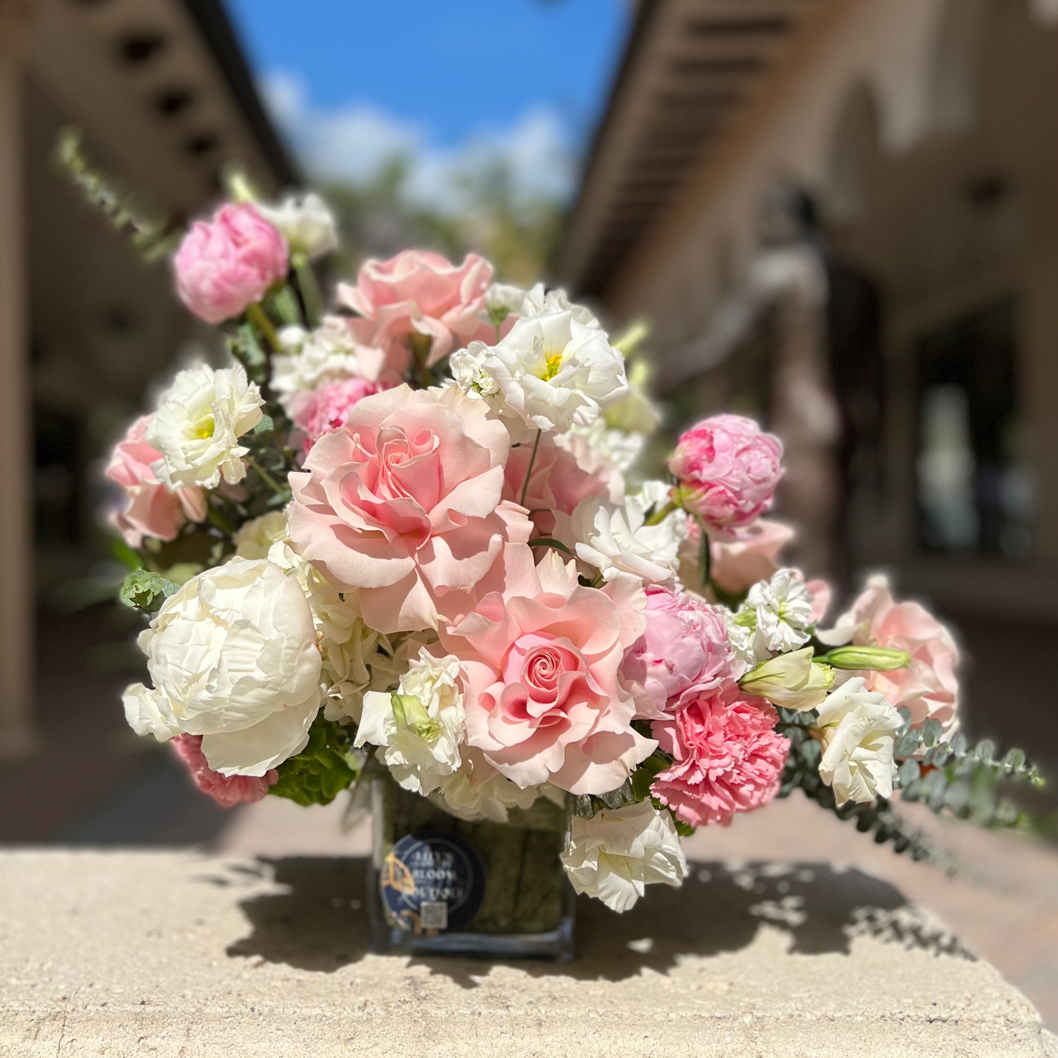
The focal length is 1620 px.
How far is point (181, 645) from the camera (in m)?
0.795
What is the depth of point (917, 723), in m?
0.921
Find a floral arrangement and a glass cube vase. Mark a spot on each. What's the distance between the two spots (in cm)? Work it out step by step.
Floral arrangement: pixel (500, 575), depth ≈ 82.7 cm
Glass cube vase: pixel (467, 880), depth ≈ 92.4 cm
Gap in the image plane ≈ 17.9 cm
Depth gap = 92.4 - 82.7 = 9.7 cm
Distance = √(gap in the image plane² + depth gap²) = √(17.9² + 9.7²) = 20.4 cm
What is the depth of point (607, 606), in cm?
80.1
